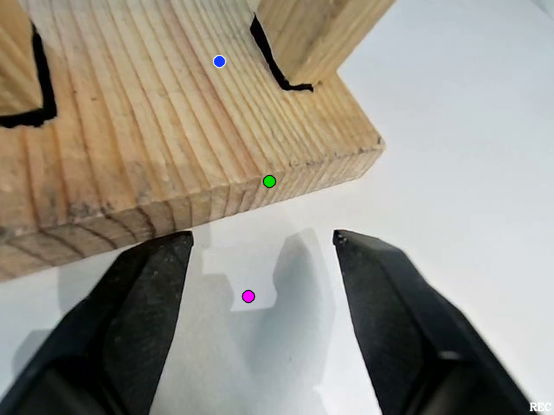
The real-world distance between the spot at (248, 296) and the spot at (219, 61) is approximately 98 millimeters.
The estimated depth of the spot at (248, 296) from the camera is 101 millimeters.
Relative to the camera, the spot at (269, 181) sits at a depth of 100 millimeters.
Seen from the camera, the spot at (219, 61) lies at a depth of 112 millimeters.
